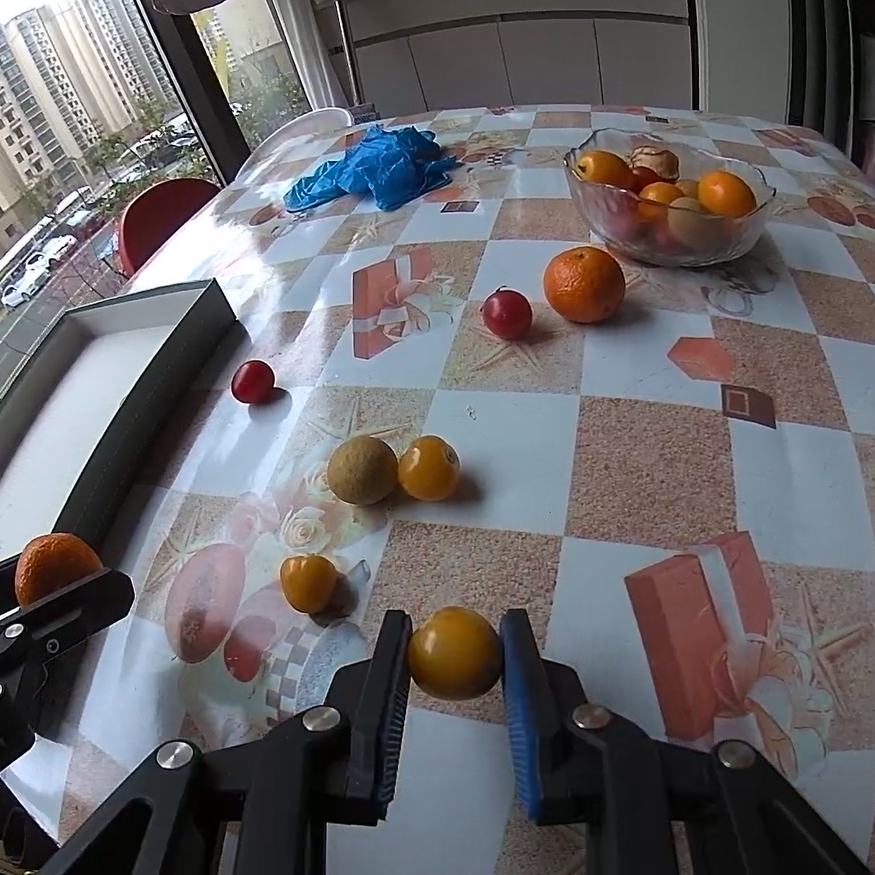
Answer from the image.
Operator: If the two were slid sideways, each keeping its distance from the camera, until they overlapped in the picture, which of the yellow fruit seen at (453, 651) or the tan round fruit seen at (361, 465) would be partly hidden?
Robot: The tan round fruit.
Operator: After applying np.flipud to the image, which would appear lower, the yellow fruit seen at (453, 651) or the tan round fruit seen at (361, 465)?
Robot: The tan round fruit.
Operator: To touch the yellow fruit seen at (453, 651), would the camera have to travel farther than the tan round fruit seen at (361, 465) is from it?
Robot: No.
